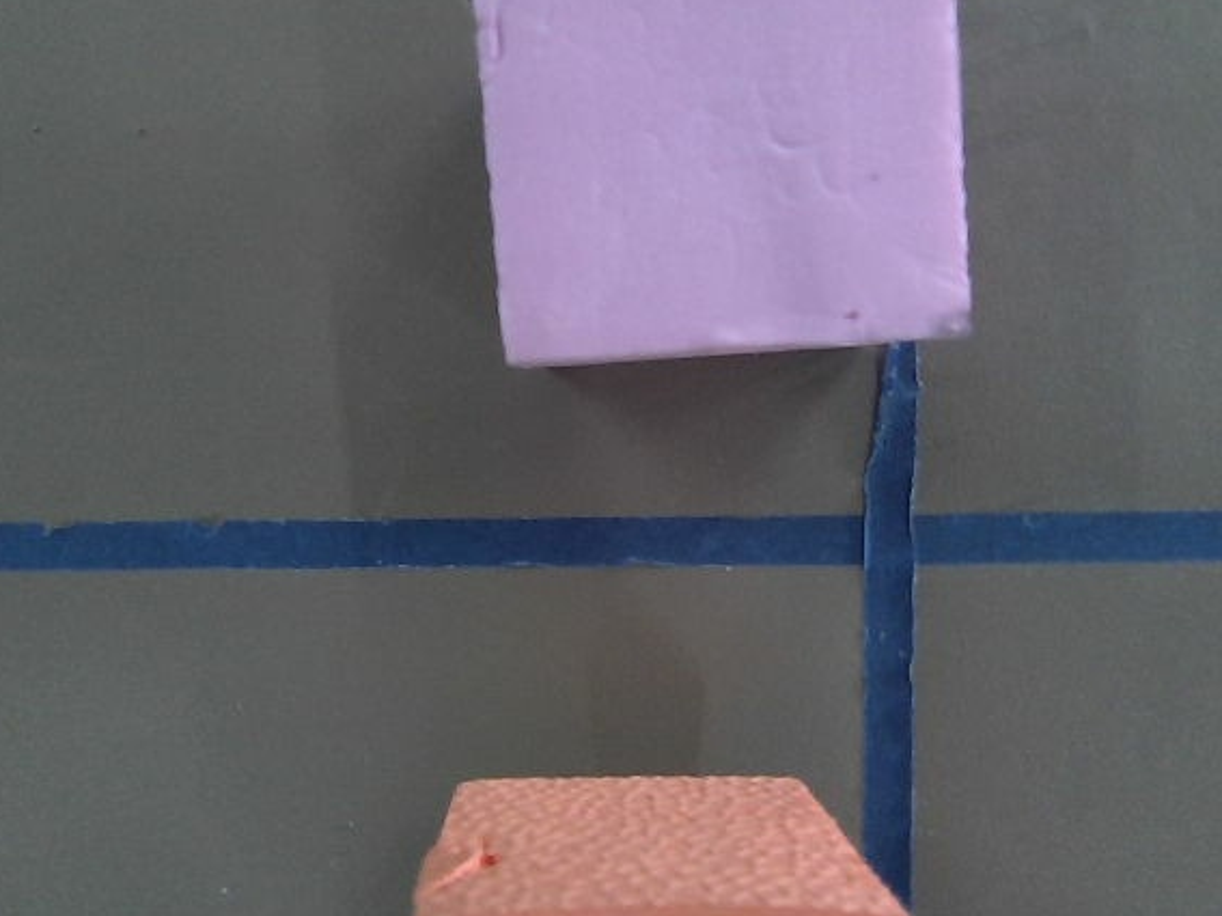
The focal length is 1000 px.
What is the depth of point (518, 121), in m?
0.132
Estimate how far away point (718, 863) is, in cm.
13.3
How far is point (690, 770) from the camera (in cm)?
19.8
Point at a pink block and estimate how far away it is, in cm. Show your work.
Location: (727, 134)
Opposite edges: (487, 153), (960, 131)
Size in the image = √((960 − 487)² + (153 − 131)²) = 474 px
Actual size ≈ 6.1 cm
Distance = focal length × actual size ÷ size in the image = 1000 × 6.1 ÷ 474 = 12.9 cm
